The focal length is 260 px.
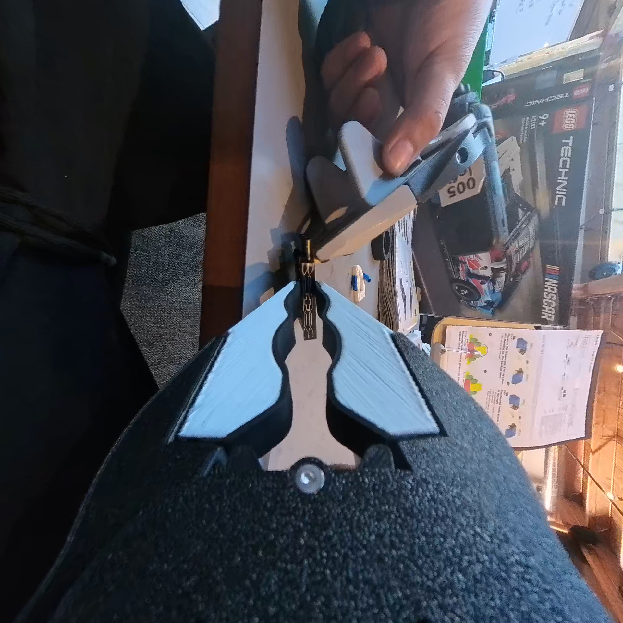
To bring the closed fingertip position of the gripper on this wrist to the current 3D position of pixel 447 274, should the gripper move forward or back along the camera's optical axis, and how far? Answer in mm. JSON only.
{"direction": "forward", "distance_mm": 378}

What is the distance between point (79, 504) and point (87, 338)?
96mm

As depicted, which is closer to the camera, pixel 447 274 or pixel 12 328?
pixel 12 328

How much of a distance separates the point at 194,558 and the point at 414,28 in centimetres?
23.8

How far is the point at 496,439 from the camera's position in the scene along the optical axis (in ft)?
0.206

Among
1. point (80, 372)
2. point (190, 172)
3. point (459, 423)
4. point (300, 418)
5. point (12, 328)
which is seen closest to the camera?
point (459, 423)

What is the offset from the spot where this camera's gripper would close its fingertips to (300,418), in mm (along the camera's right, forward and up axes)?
(-8, 43, -94)

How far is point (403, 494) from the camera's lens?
49mm

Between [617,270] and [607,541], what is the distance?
4676 mm

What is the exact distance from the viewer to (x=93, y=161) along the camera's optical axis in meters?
0.152

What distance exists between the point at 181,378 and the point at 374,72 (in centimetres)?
19.2

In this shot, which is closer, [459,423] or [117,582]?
[117,582]

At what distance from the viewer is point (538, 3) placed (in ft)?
7.063

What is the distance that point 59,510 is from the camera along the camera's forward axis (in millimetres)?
144

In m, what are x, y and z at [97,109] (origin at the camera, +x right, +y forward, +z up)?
(-0.122, 0.149, 0.115)

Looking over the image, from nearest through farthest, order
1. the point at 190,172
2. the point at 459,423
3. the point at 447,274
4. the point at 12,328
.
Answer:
1. the point at 459,423
2. the point at 12,328
3. the point at 190,172
4. the point at 447,274

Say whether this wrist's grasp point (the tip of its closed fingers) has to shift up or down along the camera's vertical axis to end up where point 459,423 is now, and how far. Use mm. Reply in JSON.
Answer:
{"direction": "down", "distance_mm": 42}

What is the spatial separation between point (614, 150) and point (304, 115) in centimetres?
799.5

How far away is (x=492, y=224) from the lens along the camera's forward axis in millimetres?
210

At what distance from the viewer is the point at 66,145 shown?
0.139 metres

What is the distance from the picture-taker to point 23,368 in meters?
0.130

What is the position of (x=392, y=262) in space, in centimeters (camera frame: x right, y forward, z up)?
(11.0, 35.4, 6.7)

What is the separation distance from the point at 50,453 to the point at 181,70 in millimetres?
267

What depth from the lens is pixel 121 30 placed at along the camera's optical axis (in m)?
0.155

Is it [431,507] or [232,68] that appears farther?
[232,68]

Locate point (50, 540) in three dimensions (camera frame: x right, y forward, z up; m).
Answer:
(-0.140, 0.140, -0.123)

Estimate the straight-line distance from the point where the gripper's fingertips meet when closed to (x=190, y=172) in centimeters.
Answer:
16.8
